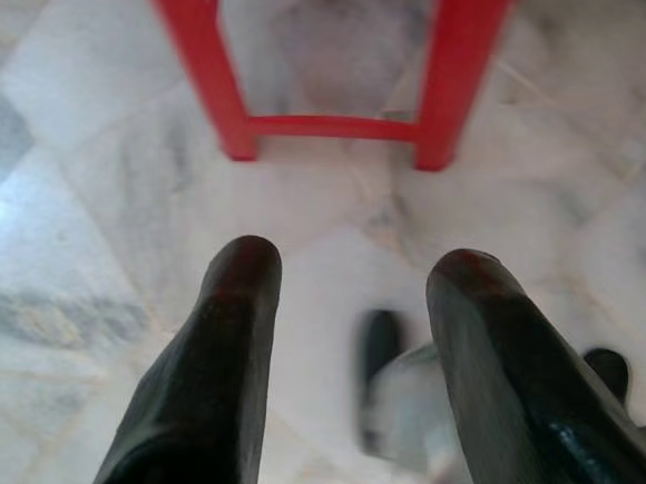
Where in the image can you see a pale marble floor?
(87, 207)
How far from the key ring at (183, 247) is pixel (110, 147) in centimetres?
The camera can't see the key ring from here.
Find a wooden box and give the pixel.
There isn't a wooden box in this view.
